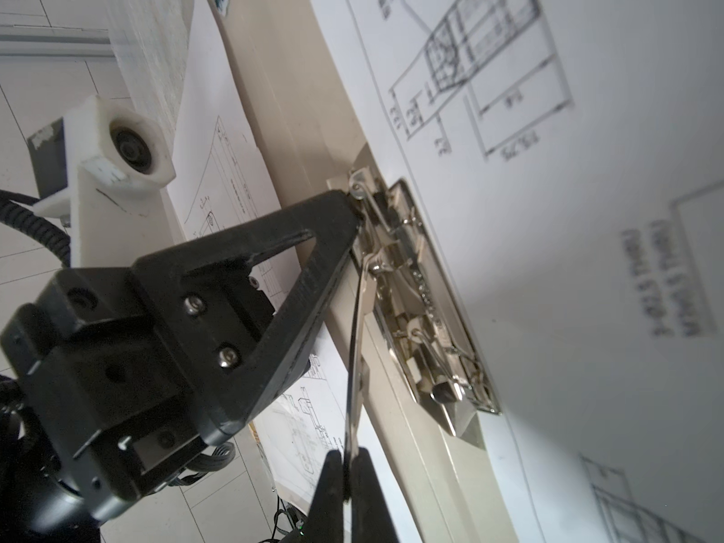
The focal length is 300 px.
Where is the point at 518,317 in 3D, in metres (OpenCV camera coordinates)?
(0.039, 0.011, 0.077)

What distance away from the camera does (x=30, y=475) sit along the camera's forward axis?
0.416 feet

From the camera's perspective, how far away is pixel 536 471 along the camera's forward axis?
88mm

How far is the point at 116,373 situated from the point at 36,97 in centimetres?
68.8

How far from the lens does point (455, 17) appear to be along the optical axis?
0.066 m

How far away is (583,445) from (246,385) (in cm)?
9.9

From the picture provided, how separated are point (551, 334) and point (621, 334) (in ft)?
0.044

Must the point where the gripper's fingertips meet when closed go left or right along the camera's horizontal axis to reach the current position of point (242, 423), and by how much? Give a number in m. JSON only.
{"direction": "left", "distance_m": 0.037}

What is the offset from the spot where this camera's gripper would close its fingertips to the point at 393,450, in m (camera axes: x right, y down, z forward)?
(0.021, 0.031, 0.062)

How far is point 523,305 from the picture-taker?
0.246 ft

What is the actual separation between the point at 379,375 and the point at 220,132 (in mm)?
164

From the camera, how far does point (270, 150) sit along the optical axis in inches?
5.93

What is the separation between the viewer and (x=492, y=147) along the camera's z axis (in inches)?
2.67

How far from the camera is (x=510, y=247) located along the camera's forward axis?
0.237 ft

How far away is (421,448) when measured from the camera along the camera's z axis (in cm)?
13.2

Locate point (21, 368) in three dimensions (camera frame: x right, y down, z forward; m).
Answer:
(-0.104, 0.027, 0.087)

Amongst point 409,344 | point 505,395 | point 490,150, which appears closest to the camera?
point 490,150

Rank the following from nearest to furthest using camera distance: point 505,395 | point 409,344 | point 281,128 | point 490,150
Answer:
point 490,150, point 505,395, point 409,344, point 281,128

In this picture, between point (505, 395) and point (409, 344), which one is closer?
point (505, 395)

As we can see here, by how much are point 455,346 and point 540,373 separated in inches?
0.94

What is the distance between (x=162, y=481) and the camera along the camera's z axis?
94mm

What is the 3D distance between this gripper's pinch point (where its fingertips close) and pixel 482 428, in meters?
0.045

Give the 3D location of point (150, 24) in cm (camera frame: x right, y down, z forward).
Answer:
(-18.8, -20.4, 27.2)

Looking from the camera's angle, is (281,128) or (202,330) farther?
(281,128)

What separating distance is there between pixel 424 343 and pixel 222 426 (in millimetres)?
75

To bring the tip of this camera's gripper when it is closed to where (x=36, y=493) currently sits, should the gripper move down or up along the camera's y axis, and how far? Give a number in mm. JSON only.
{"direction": "down", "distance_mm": 39}

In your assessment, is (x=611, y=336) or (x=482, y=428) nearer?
(x=611, y=336)
